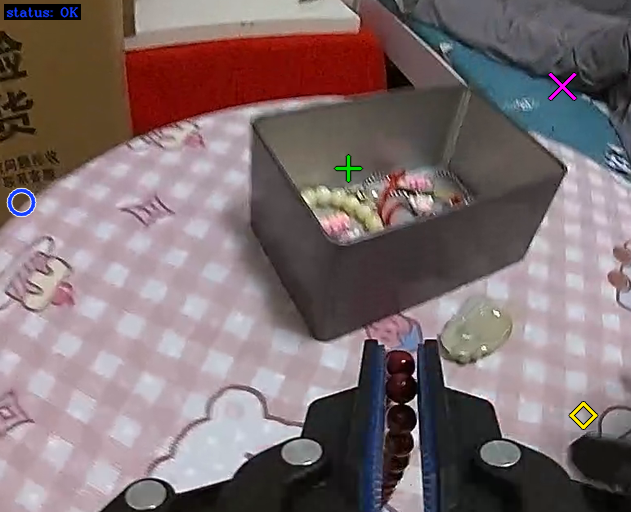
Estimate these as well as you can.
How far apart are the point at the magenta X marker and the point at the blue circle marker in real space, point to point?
1268 mm.
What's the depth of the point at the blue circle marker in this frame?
930 mm.
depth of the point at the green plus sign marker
295 mm.
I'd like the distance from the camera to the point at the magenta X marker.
1077 mm.
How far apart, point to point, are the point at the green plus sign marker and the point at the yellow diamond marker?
189 mm.
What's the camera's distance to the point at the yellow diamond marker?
213 mm.
